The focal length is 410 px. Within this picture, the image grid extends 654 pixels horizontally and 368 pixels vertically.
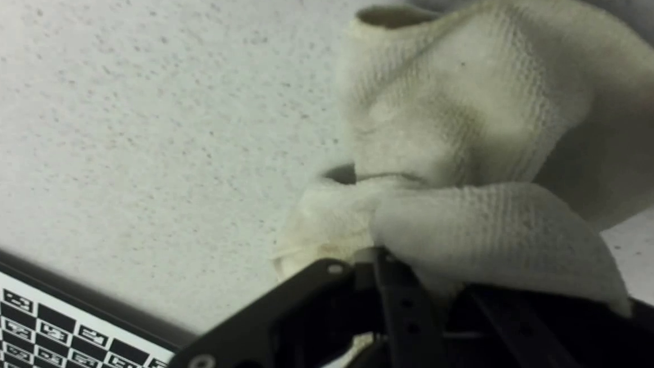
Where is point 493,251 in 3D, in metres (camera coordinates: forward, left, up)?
(0.107, -0.043, -0.017)

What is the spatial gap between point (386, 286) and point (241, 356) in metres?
0.040

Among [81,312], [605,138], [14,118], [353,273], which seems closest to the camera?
[353,273]

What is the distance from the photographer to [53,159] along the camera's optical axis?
0.731 ft

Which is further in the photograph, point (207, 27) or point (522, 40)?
point (207, 27)

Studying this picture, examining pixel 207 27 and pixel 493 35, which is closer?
pixel 493 35

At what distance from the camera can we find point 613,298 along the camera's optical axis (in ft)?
0.344

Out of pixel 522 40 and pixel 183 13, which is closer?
pixel 522 40

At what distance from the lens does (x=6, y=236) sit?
28.3 centimetres

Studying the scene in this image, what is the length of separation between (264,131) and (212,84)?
2.9cm

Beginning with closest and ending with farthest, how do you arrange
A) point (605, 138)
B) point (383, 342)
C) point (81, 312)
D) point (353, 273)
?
point (383, 342) → point (353, 273) → point (605, 138) → point (81, 312)

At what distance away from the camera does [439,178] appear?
0.477 feet

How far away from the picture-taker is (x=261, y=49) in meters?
0.159

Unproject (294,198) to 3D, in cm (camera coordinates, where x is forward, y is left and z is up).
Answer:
(21.0, 1.7, -0.7)

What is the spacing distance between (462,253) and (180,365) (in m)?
0.074

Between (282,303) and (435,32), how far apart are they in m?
0.094

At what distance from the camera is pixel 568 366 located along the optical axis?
76 millimetres

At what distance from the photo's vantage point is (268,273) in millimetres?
259

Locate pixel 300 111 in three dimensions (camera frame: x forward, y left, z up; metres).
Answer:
(0.174, 0.011, 0.031)

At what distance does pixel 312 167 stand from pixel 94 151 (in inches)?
4.53

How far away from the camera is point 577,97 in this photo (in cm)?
13.3

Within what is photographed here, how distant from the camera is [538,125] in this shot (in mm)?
133

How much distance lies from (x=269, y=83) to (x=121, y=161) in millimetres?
100
